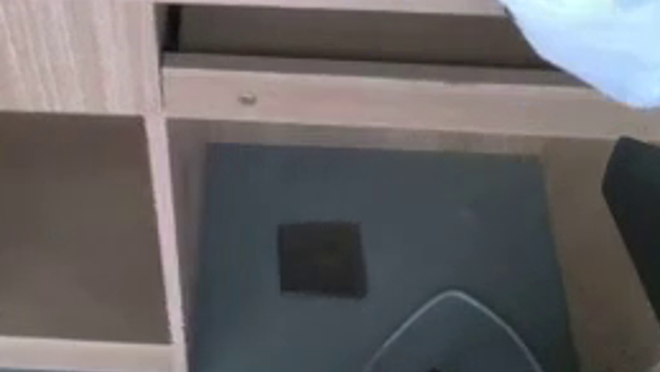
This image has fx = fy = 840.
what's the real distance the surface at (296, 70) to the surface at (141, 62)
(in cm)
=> About 9.8 centimeters.
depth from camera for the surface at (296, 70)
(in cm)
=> Its depth is about 53.6 centimeters.
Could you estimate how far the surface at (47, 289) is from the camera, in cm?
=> The depth is 94.1 centimeters.
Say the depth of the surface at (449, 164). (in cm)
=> About 127.1 centimeters from the camera.
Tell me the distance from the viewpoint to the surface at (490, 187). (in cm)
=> The surface at (490, 187) sits about 125.9 centimeters away.
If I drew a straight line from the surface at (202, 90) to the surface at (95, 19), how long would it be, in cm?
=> Close to 8.9 centimeters.
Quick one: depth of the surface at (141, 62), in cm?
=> The surface at (141, 62) sits about 51.3 centimeters away.
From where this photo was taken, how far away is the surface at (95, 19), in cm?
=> Maybe 48.0 centimeters.
